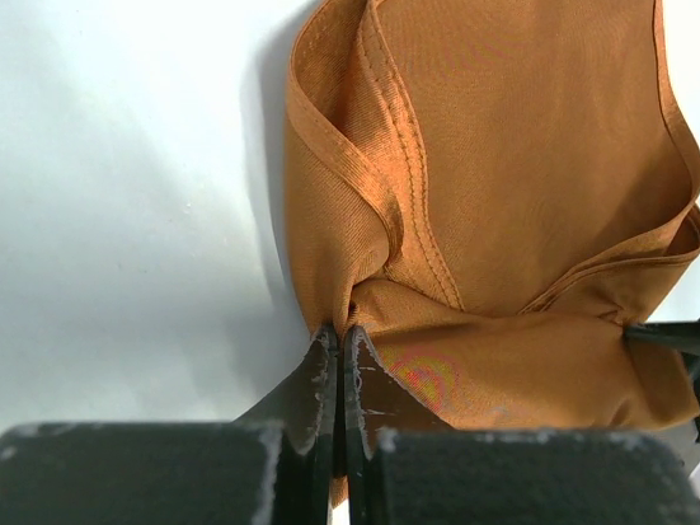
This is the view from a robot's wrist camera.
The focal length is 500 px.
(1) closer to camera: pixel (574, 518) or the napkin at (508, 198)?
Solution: pixel (574, 518)
